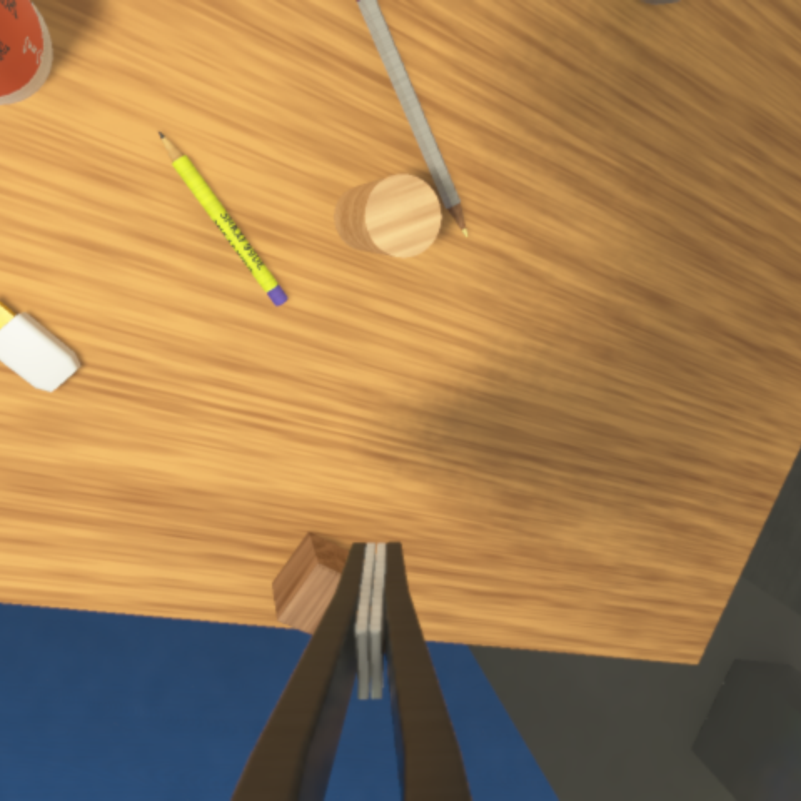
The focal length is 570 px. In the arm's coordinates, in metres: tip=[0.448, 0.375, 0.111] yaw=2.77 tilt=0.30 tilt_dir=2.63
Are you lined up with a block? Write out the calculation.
Block: pixel (307, 583)
Going straight down, the gripper lands at: (297, 396)
Offset right in the image ≈ -0.007 m
Offset up in the image ≈ -0.096 m
Image right, in the arm's axes = (cos(yaw), sin(yaw)) = (cos(2.77), sin(2.77)) = (-0.932, 0.363)
Image up, in the arm's axes = (-sin(yaw), cos(yaw)) = (-0.363, -0.932)
Move = offset right × image right + offset up × image up = -0.007 × (-0.932, 0.363) + (-0.096) × (-0.363, -0.932) = (0.041, 0.087) m
Target = tip + move = (0.448, 0.375) + (0.041, 0.087) = (0.489, 0.462) m
Length of the move = √(0.041² + 0.087²) = 0.096 m
Lined up (within 0.02 m)? 0.096 ≥ 0.02, so no
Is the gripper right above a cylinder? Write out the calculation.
Cylinder: pixel (389, 216)
Going straight down, the gripper lands at: (297, 396)
Offset right in the image ≈ 0.036 m
Offset up in the image ≈ 0.098 m
Image right, in the arm's axes = (cos(yaw), sin(yaw)) = (cos(2.77), sin(2.77)) = (-0.932, 0.363)
Image up, in the arm's axes = (-sin(yaw), cos(yaw)) = (-0.363, -0.932)
Move = offset right × image right + offset up × image up = 0.036 × (-0.932, 0.363) + 0.098 × (-0.363, -0.932) = (-0.069, -0.078) m
Target = tip + move = (0.448, 0.375) + (-0.069, -0.078) = (0.379, 0.297) m
Length of the move = √((-0.069)² + (-0.078)²) = 0.104 m
Lined up (within 0.02 m)? 0.104 ≥ 0.02, so no
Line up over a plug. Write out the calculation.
Plug: pixel (24, 346)
Going straight down, the gripper lands at: (297, 396)
Offset right in the image ≈ -0.124 m
Offset up in the image ≈ 0.041 m
Image right, in the arm's axes = (cos(yaw), sin(yaw)) = (cos(2.77), sin(2.77)) = (-0.932, 0.363)
Image up, in the arm's axes = (-sin(yaw), cos(yaw)) = (-0.363, -0.932)
Move = offset right × image right + offset up × image up = -0.124 × (-0.932, 0.363) + 0.041 × (-0.363, -0.932) = (0.101, -0.083) m
Target = tip + move = (0.448, 0.375) + (0.101, -0.083) = (0.549, 0.292) m
Length of the move = √(0.101² + (-0.083)²) = 0.131 m
Lined up before moving (within 0.02 m)? 0.131 ≥ 0.02, so no
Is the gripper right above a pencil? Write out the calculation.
Pencil: pixel (413, 107)
Going straight down, the gripper lands at: (297, 396)
Offset right in the image ≈ 0.067 m
Offset up in the image ≈ 0.153 m
Image right, in the arm's axes = (cos(yaw), sin(yaw)) = (cos(2.77), sin(2.77)) = (-0.932, 0.363)
Image up, in the arm's axes = (-sin(yaw), cos(yaw)) = (-0.363, -0.932)
Move = offset right × image right + offset up × image up = 0.067 × (-0.932, 0.363) + 0.153 × (-0.363, -0.932) = (-0.118, -0.118) m
Target = tip + move = (0.448, 0.375) + (-0.118, -0.118) = (0.330, 0.257) m
Length of the move = √((-0.118)² + (-0.118)²) = 0.167 m
Lined up (within 0.02 m)? 0.167 ≥ 0.02, so no
